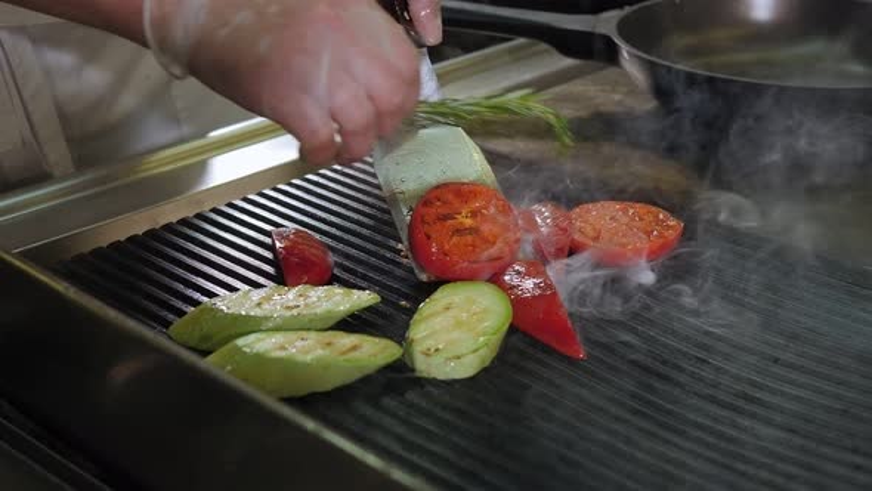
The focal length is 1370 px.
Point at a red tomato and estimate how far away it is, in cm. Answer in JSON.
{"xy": [463, 231], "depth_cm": 78.7}
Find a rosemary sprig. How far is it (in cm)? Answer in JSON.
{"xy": [492, 113], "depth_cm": 98.6}
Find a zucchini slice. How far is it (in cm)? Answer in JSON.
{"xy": [268, 312], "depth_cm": 74.2}
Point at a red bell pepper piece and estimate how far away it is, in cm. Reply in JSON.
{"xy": [538, 306], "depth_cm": 75.1}
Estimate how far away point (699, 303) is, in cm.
78.4
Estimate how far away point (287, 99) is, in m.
0.672
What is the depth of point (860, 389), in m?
0.712
